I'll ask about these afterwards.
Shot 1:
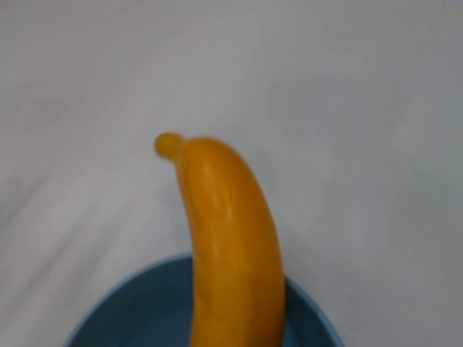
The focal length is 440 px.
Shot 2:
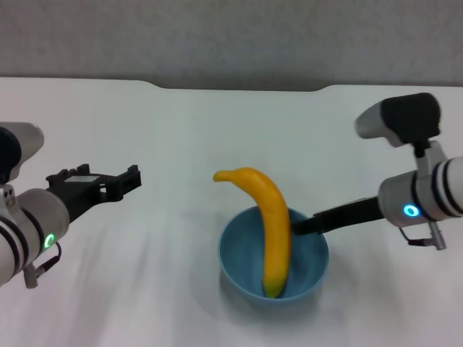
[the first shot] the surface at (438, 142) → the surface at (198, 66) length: 22.0 centimeters
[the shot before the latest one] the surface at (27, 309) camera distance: 31.6 centimeters
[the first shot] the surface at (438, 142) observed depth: 29.7 centimeters
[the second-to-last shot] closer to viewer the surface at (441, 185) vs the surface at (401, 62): The surface at (441, 185)
